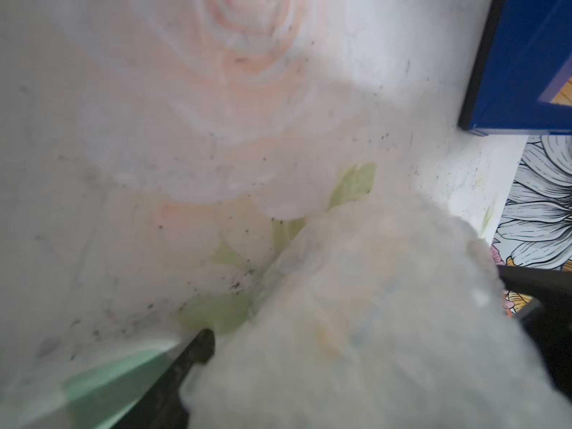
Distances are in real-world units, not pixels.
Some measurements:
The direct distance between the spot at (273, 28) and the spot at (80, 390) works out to 11.5 cm.
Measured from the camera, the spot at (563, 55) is 14.0 cm away.
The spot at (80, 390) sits 7.3 cm from the camera.
